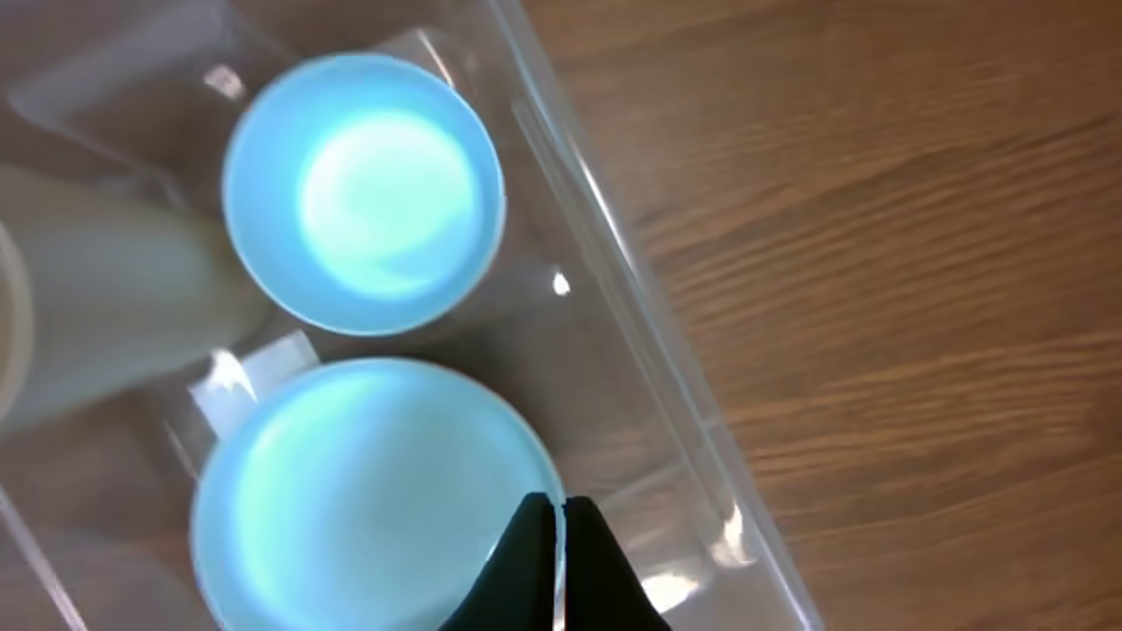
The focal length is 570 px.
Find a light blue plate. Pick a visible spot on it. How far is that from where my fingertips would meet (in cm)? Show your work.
Where the fingertips would meet: pixel (557, 518), depth ≈ 9.5 cm
Light blue plate: pixel (372, 475), depth ≈ 31.3 cm
Ahead = object depth − fingertip depth = 31.3 − 9.5 = 21.8 cm
Right of the fingertips ≈ -10.4 cm
Down from the fingertips ≈ 5.4 cm
Total distance = √(ahead² + right² + down²) = √(21.8² + (-10.4)² + 5.4²) = 24.7 cm
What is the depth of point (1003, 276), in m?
0.332
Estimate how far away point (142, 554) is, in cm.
32.6
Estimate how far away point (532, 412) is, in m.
0.328
